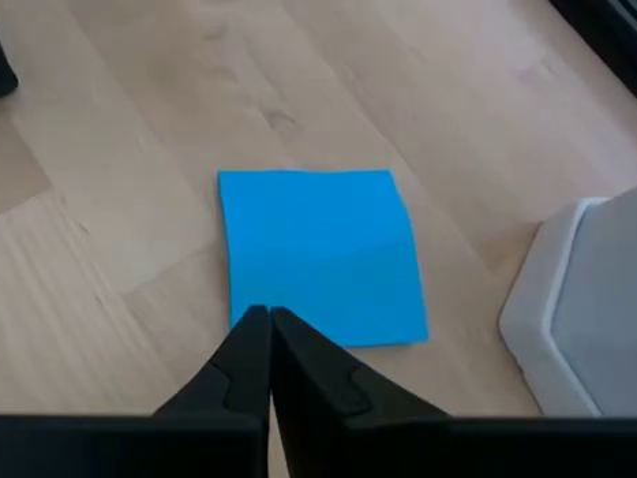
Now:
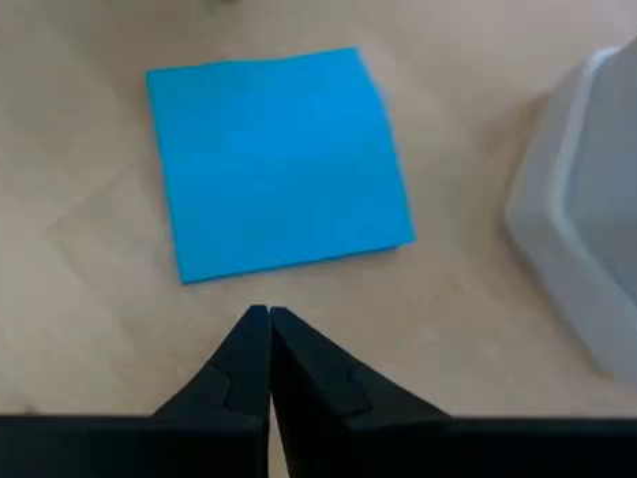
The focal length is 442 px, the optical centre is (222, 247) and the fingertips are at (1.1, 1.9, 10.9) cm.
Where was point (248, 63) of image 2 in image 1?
[302, 173]
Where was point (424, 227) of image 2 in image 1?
[435, 327]
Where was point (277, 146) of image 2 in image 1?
[320, 245]
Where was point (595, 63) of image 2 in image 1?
[582, 208]
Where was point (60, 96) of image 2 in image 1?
[146, 184]
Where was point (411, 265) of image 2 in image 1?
[422, 361]
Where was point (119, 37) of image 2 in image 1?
[198, 140]
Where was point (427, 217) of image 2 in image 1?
[437, 319]
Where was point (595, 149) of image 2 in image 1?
[579, 280]
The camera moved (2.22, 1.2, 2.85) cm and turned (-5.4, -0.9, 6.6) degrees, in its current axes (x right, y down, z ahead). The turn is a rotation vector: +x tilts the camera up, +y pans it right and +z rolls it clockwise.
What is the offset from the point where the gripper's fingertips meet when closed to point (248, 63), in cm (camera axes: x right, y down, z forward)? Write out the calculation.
Match in image 1: (302, 173)
Lens distortion: small
With the camera's turn undone = (302, 173) rotated by (5.4, 0.9, -6.6) degrees = (299, 120)
Shift in y = 120 − 63 = 57 px
Pixels from centre = 120 − 247 = -127 px
Depth = (focal length × move down − pixels from centre × move ahead) / shift = (442 × 1.2 − (-127) × 2.85) / 57 = (530.4 − (-361.95)) / 57 = 892.35 / 57 = 15.7 cm
Right of the camera = (x − centre x) × depth / focal length = (248 − 222) × 15.7 / 442 = 0.9 cm
Down from the camera = (y − centre y) × depth / focal length = (63 − 247) × 15.7 / 442 = -6.5 cm
From the fingertips = (right, down, depth) − fingertips = (0.9, -6.5, 15.7) − (1.1, 1.9, 10.9) = (-0.2, -8.4, 4.8) cm
Between the fingers? no
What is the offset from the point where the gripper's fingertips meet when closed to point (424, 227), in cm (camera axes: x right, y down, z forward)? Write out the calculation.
Match in image 1: (435, 327)
Lens distortion: small
With the camera's turn undone = (435, 327) rotated by (5.4, 0.9, -6.6) degrees = (447, 260)
Shift in y = 260 − 227 = 33 px
Pixels from centre = 260 − 247 = 13 px
Depth = (focal length × move down − pixels from centre × move ahead) / shift = (442 × 1.2 − 13 × 2.85) / 33 = (530.4 − 37.05) / 33 = 493.35 / 33 = 15.0 cm
Right of the camera = (x − centre x) × depth / focal length = (424 − 222) × 15.0 / 442 = 6.9 cm
Down from the camera = (y − centre y) × depth / focal length = (227 − 247) × 15.0 / 442 = -0.7 cm
From the fingertips = (right, down, depth) − fingertips = (6.9, -0.7, 15.0) − (1.1, 1.9, 10.9) = (5.8, -2.6, 4.1) cm
Between the fingers? no
